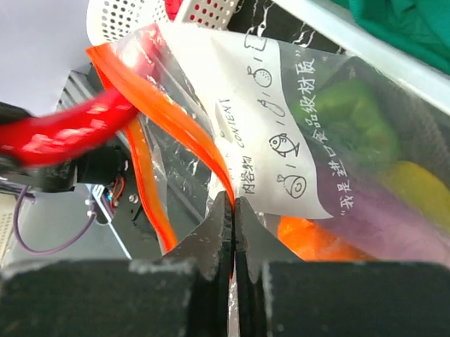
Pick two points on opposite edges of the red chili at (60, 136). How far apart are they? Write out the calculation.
True size ≈ 2.8 cm
Opposite edges: (53, 113), (68, 160)
Size in the image = √((68 − 53)² + (160 − 113)²) = 49 px
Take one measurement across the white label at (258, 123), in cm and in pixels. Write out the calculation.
True size ≈ 9.0 cm
Opposite edges: (217, 32), (302, 217)
Size in the image = √((302 − 217)² + (217 − 32)²) = 204 px
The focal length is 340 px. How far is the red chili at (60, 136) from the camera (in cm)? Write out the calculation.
Depth = focal length × true size / size in the image = 340 × 2.8 / 49 = 19.4 cm
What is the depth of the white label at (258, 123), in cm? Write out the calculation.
Depth = focal length × true size / size in the image = 340 × 9.0 / 204 = 15.0 cm
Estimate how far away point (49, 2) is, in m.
0.610
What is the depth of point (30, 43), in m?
0.632
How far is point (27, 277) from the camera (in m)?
0.033
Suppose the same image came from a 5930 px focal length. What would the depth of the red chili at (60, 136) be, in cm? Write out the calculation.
Depth = focal length × true size / size in the image = 5930 × 2.8 / 49 = 338.9 cm
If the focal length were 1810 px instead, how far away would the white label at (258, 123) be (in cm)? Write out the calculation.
Depth = focal length × true size / size in the image = 1810 × 9.0 / 204 = 79.9 cm
